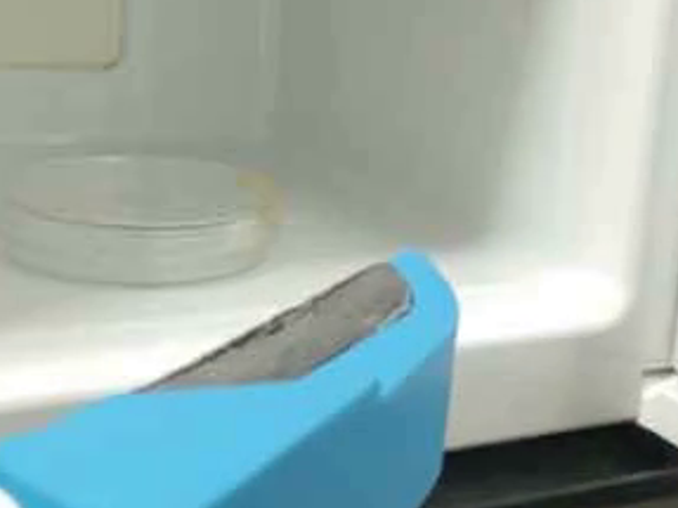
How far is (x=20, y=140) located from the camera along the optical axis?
0.48 meters

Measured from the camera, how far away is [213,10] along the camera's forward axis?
1.626 feet

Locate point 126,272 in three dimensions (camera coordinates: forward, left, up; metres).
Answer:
(0.324, 0.065, -0.006)

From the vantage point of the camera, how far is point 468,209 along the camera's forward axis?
15.04 inches

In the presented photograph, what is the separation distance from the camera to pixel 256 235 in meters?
0.35

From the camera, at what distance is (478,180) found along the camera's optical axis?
1.231 ft

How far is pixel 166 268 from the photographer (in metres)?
0.33

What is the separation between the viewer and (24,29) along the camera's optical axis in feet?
1.54

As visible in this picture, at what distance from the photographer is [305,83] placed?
492 mm

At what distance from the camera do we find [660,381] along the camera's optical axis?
1.055ft
